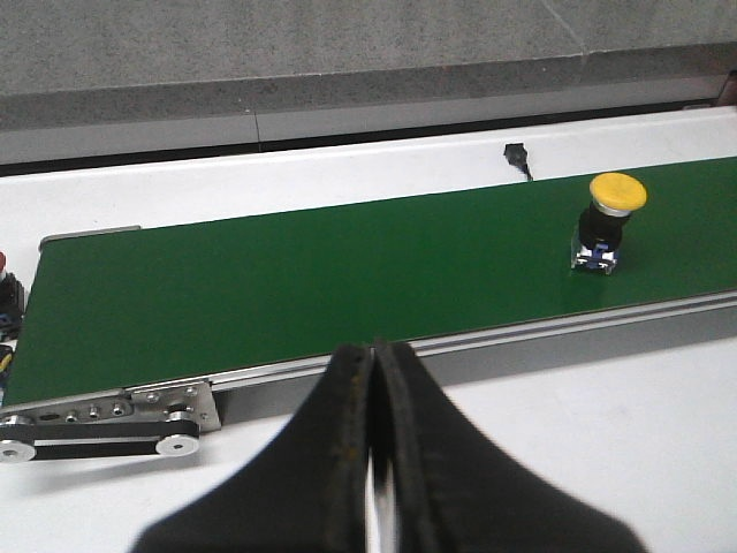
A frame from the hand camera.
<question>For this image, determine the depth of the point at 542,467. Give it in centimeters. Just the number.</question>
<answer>40.8</answer>
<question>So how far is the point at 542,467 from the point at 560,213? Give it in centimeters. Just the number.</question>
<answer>20.6</answer>
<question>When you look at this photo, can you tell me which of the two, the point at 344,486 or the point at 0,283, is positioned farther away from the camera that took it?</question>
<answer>point at 0,283</answer>
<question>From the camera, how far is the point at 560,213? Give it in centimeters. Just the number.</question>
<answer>48.5</answer>
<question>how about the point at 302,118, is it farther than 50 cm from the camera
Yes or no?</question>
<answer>yes</answer>
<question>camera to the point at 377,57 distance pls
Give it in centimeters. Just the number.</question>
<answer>61.4</answer>
